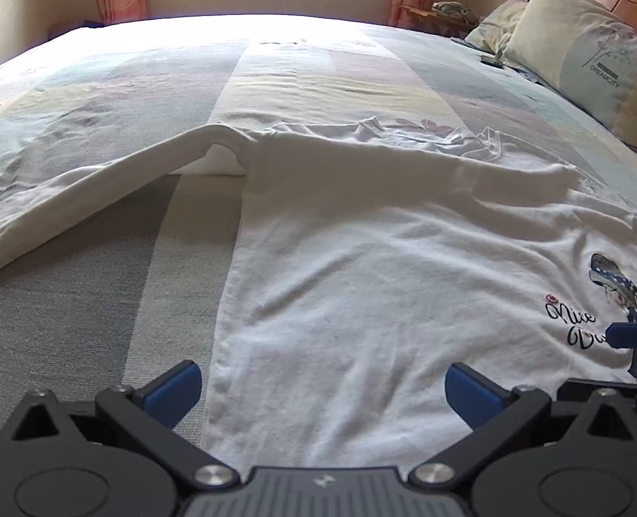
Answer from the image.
Relative to the camera, the point at (89,42) sits at a depth of 82.7 cm.
Relative to the camera, the point at (387,203) sits at a depth of 31.1 cm.
Relative to the camera, the point at (389,387) sits at a depth of 19.0 cm.
Relative to the camera, the point at (277,2) sits at a depth of 199.0 cm.
Relative to the camera, the point at (122,71) sits at a depth of 55.2 cm.
Relative to the camera, the point at (437,254) sits at a depth of 27.0 cm.
